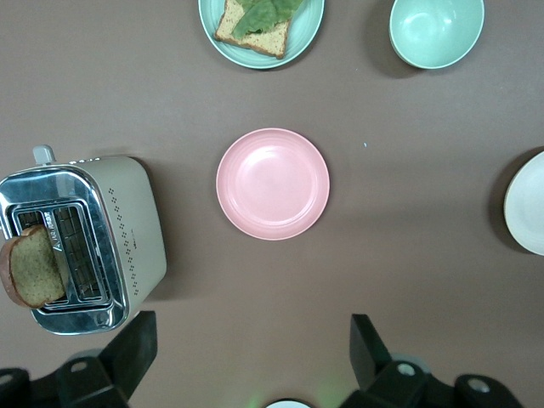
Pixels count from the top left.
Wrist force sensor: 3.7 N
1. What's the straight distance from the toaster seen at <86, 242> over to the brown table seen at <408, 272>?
roughly 0.549 m
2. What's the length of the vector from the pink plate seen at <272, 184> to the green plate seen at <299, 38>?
roughly 0.245 m
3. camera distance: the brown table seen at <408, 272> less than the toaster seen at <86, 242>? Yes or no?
no
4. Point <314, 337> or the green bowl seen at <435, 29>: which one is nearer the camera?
the green bowl seen at <435, 29>
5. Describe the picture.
Seen from above, a toaster with a slice of bread sits on a table with several dishes, one holding bread topped with green leaves, and dark gripper parts show at the bottom.
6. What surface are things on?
A plain grey-brown tabletop
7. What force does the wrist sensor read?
The wrist force sensor reads 3.7 N.
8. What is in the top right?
It is a mint green bowl.
